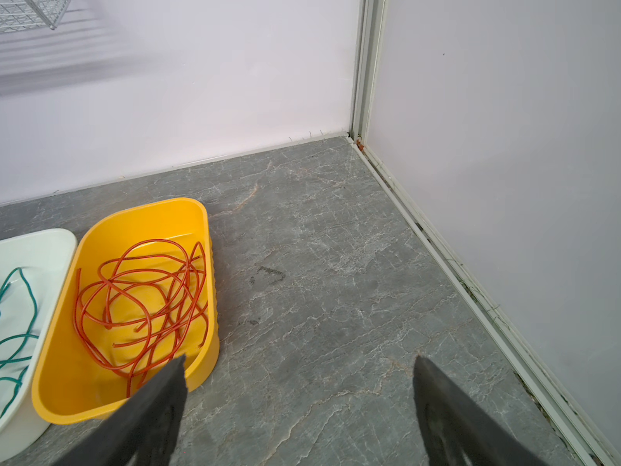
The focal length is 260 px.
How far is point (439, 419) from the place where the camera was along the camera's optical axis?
0.077 m

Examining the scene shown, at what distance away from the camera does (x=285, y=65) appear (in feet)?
1.631

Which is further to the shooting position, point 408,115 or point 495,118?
point 408,115

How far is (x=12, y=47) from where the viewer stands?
365 millimetres

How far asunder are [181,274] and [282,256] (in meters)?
0.145

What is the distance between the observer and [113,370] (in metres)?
0.286

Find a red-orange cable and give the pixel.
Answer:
(147, 307)

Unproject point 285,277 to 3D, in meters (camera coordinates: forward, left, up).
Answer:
(0.367, 0.036, -0.057)

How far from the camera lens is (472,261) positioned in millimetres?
389

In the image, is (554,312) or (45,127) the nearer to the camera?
(554,312)

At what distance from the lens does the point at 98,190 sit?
488mm

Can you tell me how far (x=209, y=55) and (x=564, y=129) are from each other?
50.2 cm

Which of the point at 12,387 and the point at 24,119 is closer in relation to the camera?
the point at 12,387

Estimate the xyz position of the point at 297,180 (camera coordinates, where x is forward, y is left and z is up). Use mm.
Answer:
(496, 26, 95)

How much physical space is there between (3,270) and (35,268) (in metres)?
0.034

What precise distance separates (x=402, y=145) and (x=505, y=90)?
20.4cm

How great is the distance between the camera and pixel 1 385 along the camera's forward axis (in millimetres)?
280

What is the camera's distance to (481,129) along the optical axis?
0.327 meters
